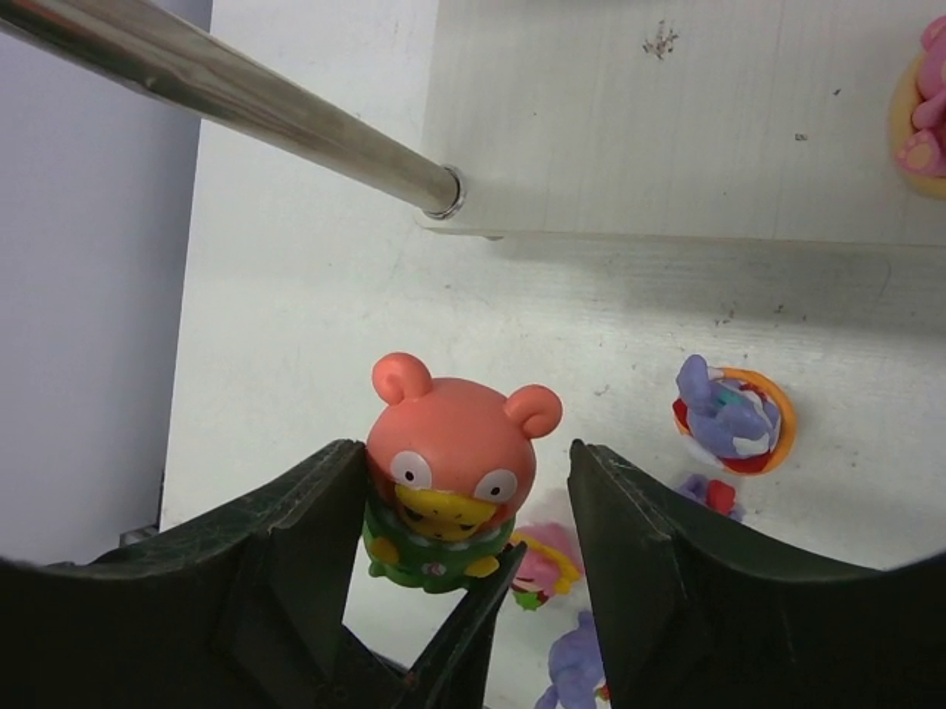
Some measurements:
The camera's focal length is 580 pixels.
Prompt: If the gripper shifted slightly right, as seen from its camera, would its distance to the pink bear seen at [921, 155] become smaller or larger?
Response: smaller

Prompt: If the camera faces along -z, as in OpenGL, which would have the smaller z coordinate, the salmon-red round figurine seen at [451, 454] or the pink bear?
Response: the pink bear

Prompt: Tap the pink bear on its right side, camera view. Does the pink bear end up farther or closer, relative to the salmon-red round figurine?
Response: closer

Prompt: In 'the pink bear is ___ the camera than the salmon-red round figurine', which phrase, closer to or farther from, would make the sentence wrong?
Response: closer to

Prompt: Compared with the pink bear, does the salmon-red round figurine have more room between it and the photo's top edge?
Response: yes

